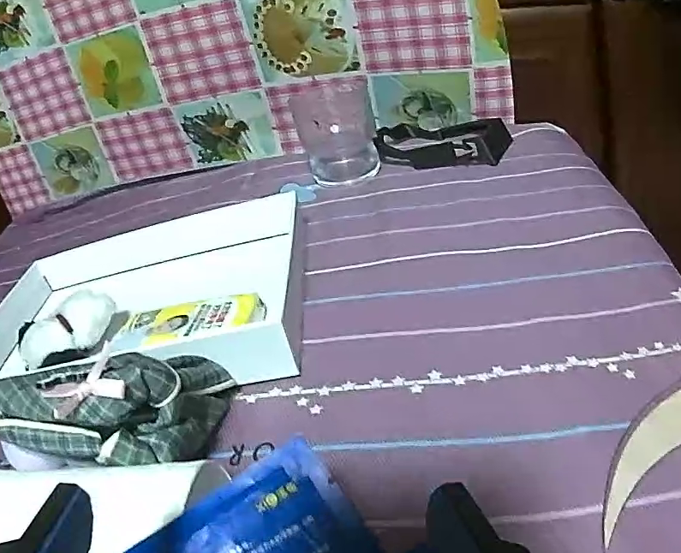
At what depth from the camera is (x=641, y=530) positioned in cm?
16.9

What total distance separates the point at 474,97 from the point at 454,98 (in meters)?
0.025

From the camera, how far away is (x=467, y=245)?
1.259ft

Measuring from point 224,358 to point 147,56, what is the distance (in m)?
0.472

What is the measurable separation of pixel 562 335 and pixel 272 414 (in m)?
0.168

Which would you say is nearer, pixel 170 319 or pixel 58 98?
pixel 170 319

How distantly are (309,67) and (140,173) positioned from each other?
0.290m

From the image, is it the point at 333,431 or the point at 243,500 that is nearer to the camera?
the point at 243,500

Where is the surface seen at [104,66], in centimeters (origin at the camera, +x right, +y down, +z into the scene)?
(-29.0, -28.3, 59.5)

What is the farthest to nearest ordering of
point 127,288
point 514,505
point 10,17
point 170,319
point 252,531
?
point 10,17
point 127,288
point 170,319
point 514,505
point 252,531

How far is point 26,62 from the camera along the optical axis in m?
0.591

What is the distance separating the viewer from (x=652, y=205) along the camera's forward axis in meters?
0.625

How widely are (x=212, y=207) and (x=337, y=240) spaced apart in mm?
200

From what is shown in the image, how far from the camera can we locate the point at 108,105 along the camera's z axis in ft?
2.084

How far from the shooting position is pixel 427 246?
0.393 meters

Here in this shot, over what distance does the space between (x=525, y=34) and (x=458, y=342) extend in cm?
45.2

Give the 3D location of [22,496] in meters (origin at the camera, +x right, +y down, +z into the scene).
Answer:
(-0.125, 0.085, 0.168)

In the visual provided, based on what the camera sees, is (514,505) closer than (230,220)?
Yes

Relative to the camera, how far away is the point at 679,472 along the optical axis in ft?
0.611

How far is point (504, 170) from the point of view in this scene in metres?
0.486

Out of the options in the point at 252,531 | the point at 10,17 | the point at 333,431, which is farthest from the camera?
the point at 10,17

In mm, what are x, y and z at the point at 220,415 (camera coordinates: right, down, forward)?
(-64, 74, 269)

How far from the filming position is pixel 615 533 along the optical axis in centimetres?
17.2
